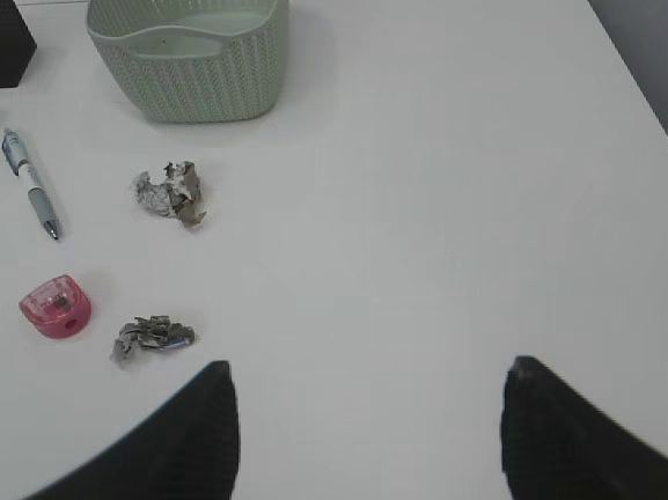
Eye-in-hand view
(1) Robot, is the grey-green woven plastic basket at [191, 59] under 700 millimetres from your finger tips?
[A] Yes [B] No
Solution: A
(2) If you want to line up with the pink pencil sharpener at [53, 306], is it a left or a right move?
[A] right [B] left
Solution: B
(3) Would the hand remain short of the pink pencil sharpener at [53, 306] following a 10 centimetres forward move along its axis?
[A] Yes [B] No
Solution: A
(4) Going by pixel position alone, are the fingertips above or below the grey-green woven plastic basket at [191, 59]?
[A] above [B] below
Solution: B
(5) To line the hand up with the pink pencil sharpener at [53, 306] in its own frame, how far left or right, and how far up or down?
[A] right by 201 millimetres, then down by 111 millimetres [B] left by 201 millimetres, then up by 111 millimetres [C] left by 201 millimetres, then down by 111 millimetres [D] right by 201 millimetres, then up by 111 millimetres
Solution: C
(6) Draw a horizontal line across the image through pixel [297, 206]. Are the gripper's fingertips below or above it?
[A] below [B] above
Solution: A
